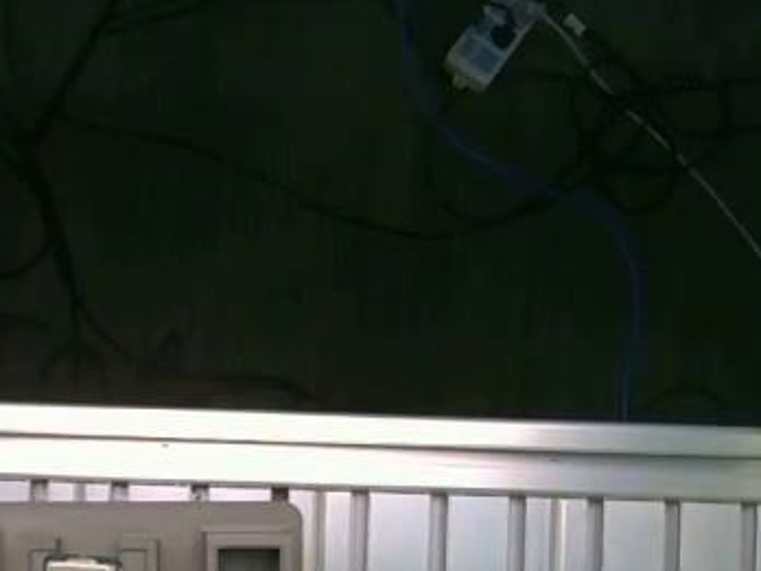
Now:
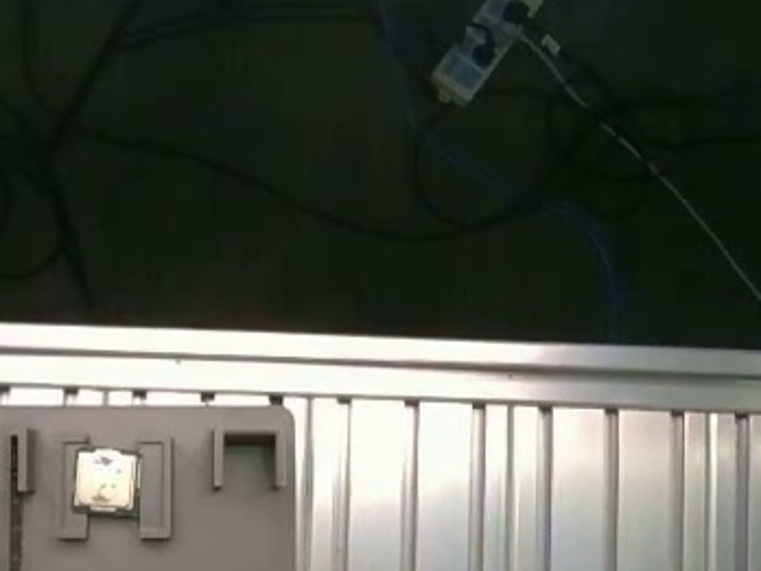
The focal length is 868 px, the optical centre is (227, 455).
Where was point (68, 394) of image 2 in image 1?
[36, 487]
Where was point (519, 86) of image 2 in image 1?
[540, 69]
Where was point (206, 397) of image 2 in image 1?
[198, 489]
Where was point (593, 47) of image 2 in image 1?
[621, 26]
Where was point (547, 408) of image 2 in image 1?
[596, 500]
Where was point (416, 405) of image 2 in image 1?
[445, 498]
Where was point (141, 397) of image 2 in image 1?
[121, 490]
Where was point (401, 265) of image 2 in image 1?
[411, 264]
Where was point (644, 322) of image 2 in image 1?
[669, 325]
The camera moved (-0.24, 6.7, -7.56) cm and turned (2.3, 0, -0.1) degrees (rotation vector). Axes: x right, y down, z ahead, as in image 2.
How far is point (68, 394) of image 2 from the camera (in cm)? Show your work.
Match in image 1: (36, 487)
Lens distortion: small
Without the rotation = (36, 487) rotated by (-2.3, 0, 0.1) degrees = (35, 522)
Disparity in y = 522 - 394 = 128 px
Pixels from centre = 522 - 455 = 67 px
Depth = (focal length * move down - pixels from centre * move ahead) / disparity = (868 * 6.7 - 67 * (-7.56)) / 128 = (5815.6 - (-506.52)) / 128 = 6322.12 / 128 = 49.4 cm
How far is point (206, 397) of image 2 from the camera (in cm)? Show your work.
Match in image 1: (198, 489)
Lens distortion: small
Without the rotation = (198, 489) rotated by (-2.3, 0, 0.1) degrees = (198, 524)
Disparity in y = 524 - 397 = 127 px
Pixels from centre = 524 - 455 = 69 px
Depth = (focal length * move down - pixels from centre * move ahead) / disparity = (868 * 6.7 - 69 * (-7.56)) / 127 = (5815.6 - (-521.64)) / 127 = 6337.24 / 127 = 49.9 cm
